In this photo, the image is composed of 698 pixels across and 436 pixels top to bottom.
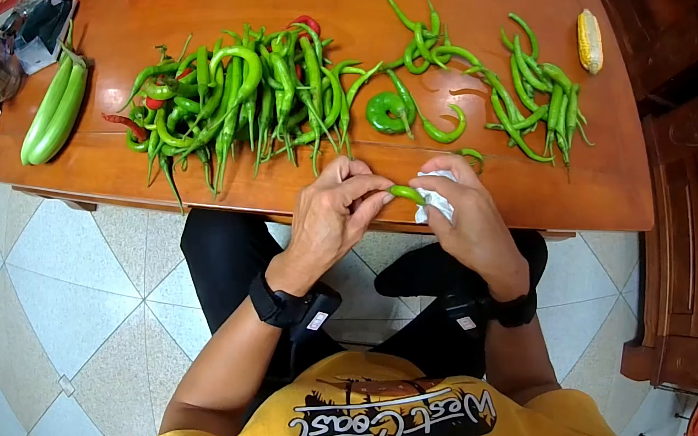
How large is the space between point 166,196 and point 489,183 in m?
0.382

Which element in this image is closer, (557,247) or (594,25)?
(594,25)

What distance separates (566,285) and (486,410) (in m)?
0.975

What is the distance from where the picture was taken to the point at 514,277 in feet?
0.948

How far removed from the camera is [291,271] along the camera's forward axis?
31.7 cm

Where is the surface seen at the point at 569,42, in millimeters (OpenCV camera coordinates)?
(373, -287, 425)

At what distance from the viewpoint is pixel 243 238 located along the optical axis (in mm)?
472

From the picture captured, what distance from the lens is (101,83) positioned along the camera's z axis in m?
0.370

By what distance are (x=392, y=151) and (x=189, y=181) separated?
23.6 centimetres

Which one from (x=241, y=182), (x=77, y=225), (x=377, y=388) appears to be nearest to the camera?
(x=377, y=388)

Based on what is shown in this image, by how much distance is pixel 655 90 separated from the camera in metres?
0.805

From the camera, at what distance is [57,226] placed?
2.822ft

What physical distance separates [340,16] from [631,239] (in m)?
1.353

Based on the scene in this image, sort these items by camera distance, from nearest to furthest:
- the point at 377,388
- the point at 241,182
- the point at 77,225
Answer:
1. the point at 377,388
2. the point at 241,182
3. the point at 77,225

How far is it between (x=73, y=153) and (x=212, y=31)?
0.883ft

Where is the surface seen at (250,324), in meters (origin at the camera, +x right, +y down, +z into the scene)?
(-0.096, 0.105, 0.311)

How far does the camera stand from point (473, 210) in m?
0.292

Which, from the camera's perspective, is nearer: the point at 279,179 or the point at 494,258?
the point at 494,258

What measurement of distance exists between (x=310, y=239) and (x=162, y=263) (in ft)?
2.496

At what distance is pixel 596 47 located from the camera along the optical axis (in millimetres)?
386

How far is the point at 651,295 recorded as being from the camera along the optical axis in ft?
2.867

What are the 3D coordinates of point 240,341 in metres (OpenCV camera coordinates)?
(-0.105, 0.121, 0.303)
